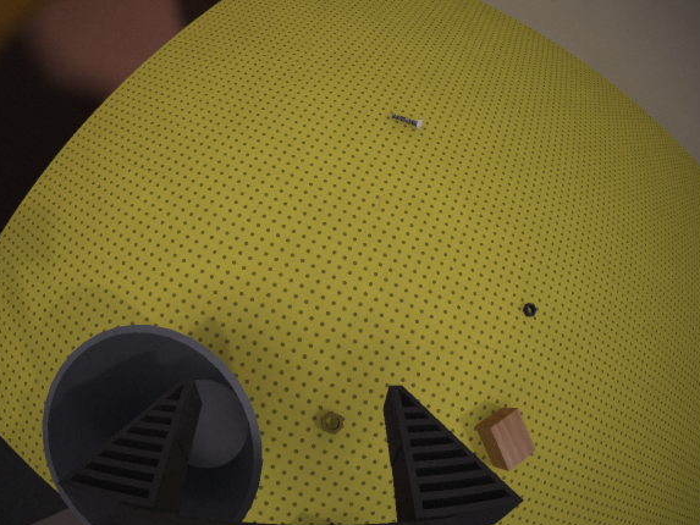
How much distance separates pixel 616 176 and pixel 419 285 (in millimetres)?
299

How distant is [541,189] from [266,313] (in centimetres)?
26.7

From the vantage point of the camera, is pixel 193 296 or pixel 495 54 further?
pixel 495 54

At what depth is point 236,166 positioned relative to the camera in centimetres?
27.0

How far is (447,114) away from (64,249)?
1.155 ft

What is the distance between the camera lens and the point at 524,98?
0.36 metres

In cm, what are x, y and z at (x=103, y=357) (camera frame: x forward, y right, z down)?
(12.4, -10.0, 3.8)

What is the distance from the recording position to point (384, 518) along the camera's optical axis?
0.20 metres

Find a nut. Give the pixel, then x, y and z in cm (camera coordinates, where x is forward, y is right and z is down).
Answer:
(331, 430), at (21.0, -1.0, 10.3)

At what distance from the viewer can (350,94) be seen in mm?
313

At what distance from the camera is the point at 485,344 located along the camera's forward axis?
0.828ft

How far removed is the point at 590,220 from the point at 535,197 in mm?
71

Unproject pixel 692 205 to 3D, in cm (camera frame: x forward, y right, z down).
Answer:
(37.3, 50.0, -8.9)

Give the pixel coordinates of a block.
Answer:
[506, 438]

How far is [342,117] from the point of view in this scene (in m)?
0.30

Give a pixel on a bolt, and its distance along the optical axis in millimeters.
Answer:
[402, 119], 304 millimeters

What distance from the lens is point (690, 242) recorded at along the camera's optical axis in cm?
34.5

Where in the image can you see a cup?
(131, 385)

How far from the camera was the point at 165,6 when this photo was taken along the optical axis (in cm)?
46.5

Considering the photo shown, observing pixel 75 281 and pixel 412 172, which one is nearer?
pixel 75 281

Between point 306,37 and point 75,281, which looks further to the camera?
point 306,37
